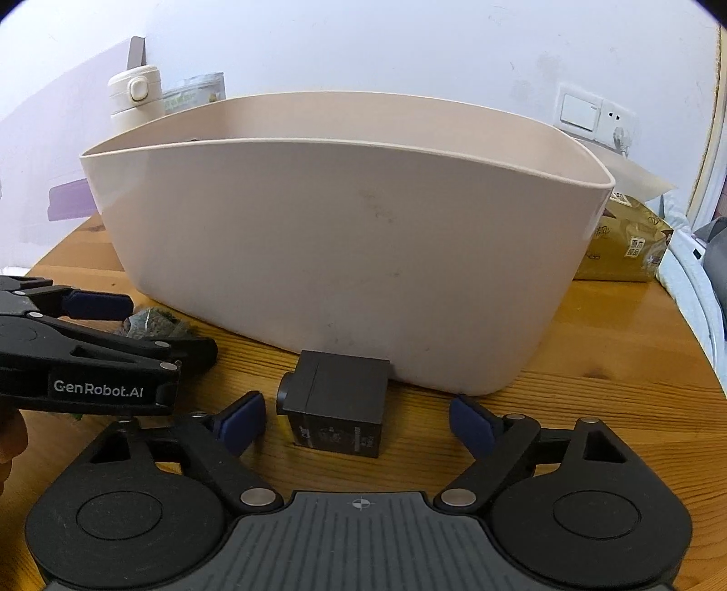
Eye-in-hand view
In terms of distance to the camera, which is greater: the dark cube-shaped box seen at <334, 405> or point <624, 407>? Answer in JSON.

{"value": "point <624, 407>"}

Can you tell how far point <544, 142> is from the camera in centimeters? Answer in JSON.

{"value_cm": 19.2}

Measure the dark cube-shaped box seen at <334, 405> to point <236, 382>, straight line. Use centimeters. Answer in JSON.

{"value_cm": 6.9}

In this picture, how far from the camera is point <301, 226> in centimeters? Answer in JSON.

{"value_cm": 10.6}

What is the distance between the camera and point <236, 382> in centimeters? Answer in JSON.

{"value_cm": 16.7}

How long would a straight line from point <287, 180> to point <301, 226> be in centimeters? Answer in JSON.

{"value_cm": 1.7}

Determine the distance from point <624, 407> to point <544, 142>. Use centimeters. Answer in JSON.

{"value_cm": 18.5}

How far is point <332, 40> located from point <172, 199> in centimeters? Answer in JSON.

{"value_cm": 49.8}

